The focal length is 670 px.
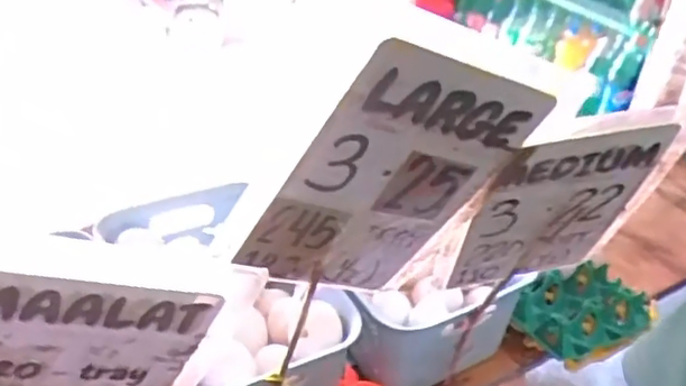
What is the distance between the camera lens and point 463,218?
387 mm

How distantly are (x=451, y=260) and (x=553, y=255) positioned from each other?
8.4cm

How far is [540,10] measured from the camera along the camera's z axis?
9.094 ft

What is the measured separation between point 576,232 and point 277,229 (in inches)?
8.54

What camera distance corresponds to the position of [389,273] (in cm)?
41.5

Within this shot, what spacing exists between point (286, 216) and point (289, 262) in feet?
0.13

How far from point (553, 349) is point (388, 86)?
43.4 cm

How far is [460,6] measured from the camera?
8.337ft

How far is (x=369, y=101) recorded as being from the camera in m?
0.30

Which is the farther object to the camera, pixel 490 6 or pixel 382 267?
pixel 490 6

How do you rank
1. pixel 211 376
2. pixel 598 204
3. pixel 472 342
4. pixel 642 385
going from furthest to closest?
pixel 472 342 > pixel 211 376 > pixel 598 204 > pixel 642 385

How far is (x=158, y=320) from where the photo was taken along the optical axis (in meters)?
0.30

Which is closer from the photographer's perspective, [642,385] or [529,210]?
[642,385]

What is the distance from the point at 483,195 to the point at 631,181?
0.340 ft

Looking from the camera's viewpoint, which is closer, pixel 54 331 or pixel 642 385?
pixel 54 331

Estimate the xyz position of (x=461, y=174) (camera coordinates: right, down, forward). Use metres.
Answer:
(0.062, -0.010, 0.355)

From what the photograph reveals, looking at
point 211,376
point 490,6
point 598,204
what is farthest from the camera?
point 490,6

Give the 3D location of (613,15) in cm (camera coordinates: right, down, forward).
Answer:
(101.1, -66.4, 251.9)

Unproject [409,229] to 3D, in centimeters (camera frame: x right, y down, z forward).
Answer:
(3.8, 2.1, 38.2)

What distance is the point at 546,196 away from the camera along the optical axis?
400 millimetres

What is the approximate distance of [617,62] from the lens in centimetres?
235.7

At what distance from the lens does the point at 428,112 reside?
0.32 meters

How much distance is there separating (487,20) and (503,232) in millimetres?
2527
